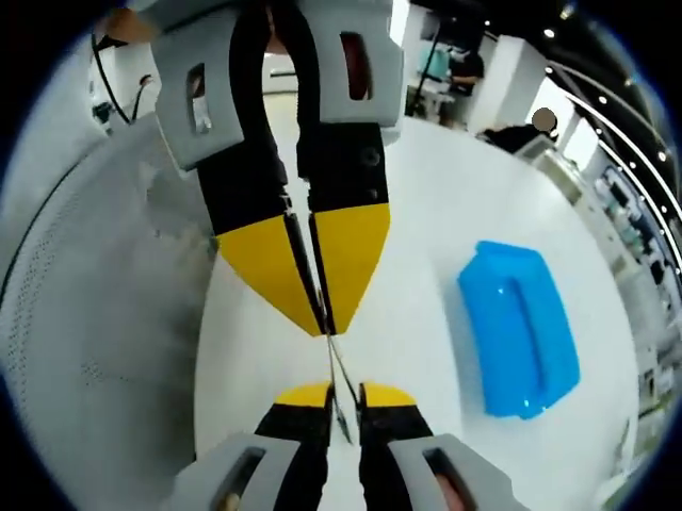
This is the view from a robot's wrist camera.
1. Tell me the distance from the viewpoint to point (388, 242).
~24.2 centimetres
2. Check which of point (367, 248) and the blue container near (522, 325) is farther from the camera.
the blue container near (522, 325)
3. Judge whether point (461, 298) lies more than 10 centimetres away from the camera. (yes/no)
yes
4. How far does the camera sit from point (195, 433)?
~10.9 centimetres
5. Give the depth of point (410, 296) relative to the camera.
~20.7 centimetres
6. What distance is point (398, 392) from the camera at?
~8.8 centimetres
